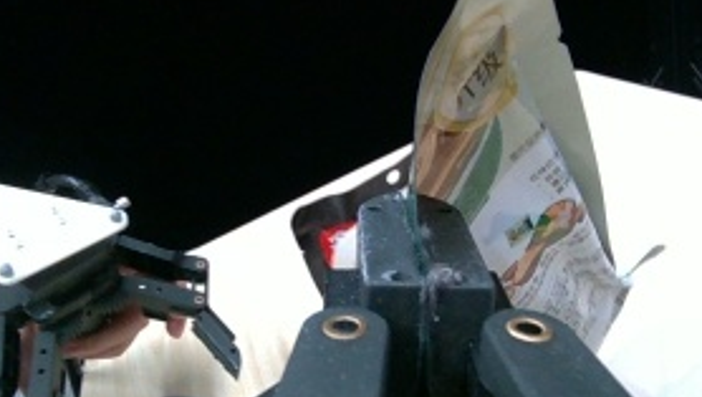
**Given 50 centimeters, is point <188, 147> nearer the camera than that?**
no

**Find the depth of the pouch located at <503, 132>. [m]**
approx. 0.124 meters

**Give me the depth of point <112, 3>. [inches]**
approx. 37.9 inches

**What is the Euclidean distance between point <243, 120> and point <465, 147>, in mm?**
approx. 1041 millimeters

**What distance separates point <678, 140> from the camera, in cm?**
approx. 46.4 centimeters

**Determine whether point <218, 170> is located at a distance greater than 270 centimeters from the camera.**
no

